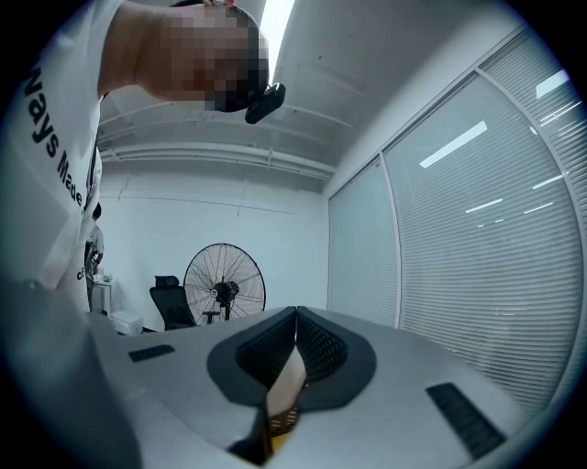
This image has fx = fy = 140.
Question: For pixel (419, 186) and pixel (222, 197), which is farther from the camera?
(A) pixel (419, 186)
(B) pixel (222, 197)
Answer: B

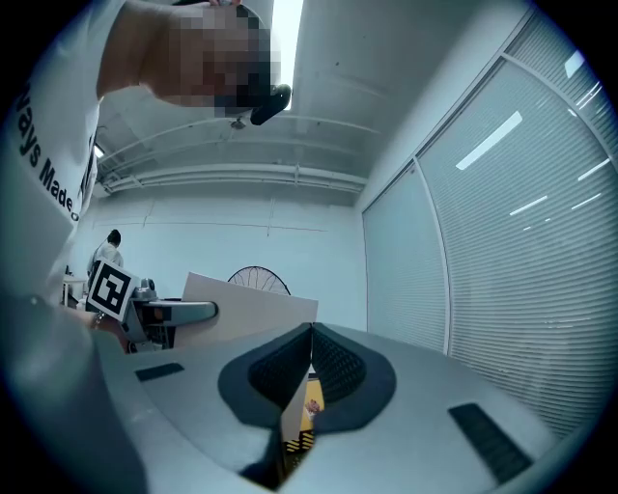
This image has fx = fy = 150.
Question: For pixel (364, 186) and pixel (296, 200), which is farther from the camera?
(A) pixel (364, 186)
(B) pixel (296, 200)
Answer: B

